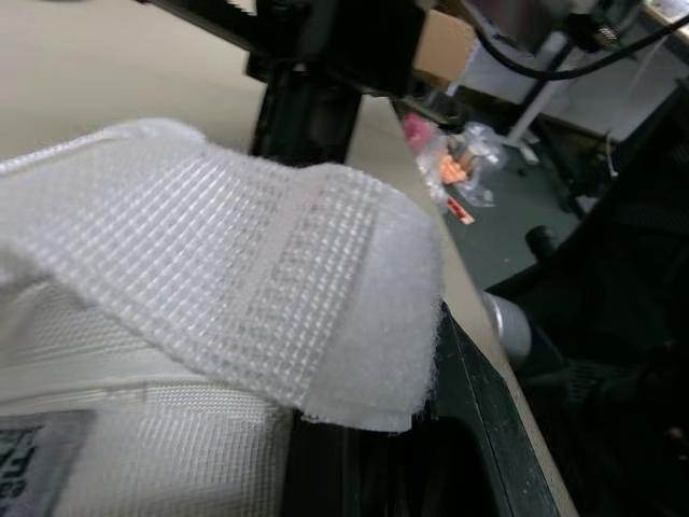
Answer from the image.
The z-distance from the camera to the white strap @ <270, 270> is 0.056 m.
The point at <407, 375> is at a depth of 0.061 m.
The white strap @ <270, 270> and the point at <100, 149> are 0.031 m apart.
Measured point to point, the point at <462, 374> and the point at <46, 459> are 0.072 m apart.
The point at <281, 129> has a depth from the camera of 0.134 m.
